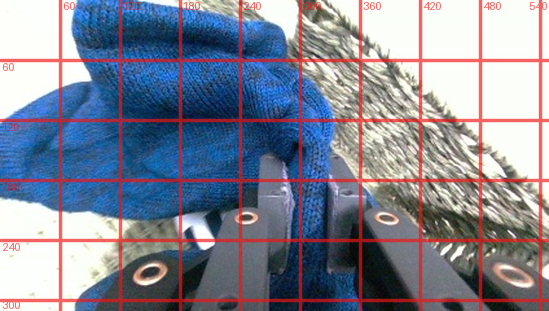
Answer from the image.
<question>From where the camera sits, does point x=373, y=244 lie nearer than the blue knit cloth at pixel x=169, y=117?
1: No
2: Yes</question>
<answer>2</answer>
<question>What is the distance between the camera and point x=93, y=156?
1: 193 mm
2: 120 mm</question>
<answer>2</answer>
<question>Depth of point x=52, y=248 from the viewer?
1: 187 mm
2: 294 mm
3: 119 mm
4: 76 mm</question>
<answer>1</answer>
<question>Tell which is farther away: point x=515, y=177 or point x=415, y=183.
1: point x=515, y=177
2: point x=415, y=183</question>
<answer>2</answer>
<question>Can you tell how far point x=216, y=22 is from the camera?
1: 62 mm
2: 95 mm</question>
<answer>2</answer>
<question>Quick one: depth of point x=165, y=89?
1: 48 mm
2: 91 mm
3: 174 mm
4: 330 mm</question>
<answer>2</answer>
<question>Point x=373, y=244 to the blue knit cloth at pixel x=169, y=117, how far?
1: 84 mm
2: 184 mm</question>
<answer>1</answer>
